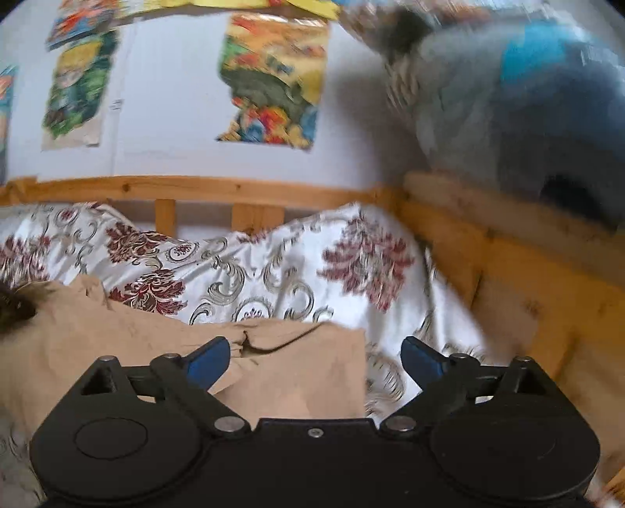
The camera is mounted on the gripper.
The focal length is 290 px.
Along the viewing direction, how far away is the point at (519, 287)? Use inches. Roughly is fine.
12

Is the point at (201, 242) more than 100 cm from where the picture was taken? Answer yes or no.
no

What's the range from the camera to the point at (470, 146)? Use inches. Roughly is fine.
13

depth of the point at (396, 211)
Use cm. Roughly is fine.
65

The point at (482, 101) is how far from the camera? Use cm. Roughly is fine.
28

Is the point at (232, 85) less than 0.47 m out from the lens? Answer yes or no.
no

